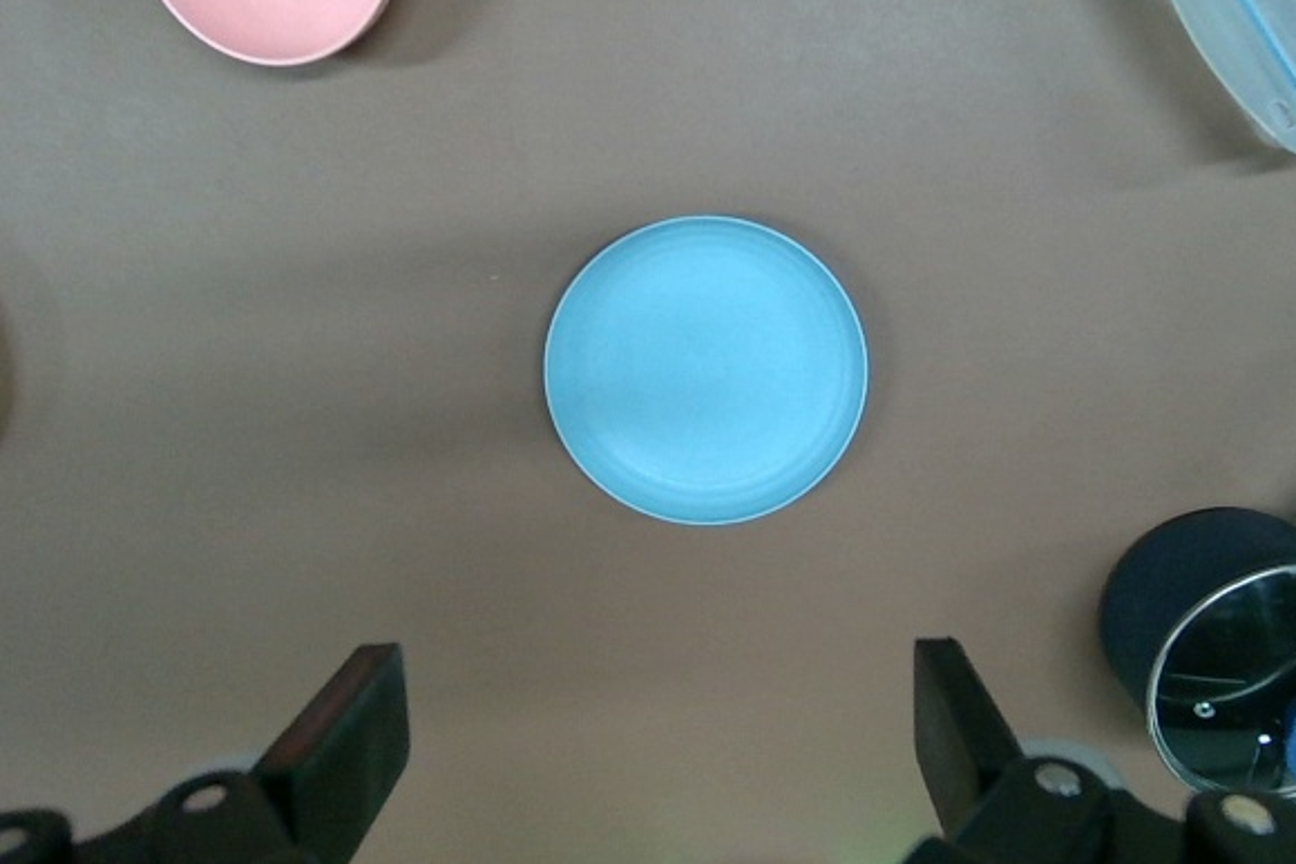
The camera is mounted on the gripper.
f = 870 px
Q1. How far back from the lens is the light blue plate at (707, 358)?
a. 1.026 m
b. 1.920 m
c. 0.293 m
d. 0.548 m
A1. d

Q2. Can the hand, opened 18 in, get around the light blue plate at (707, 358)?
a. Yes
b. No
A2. a

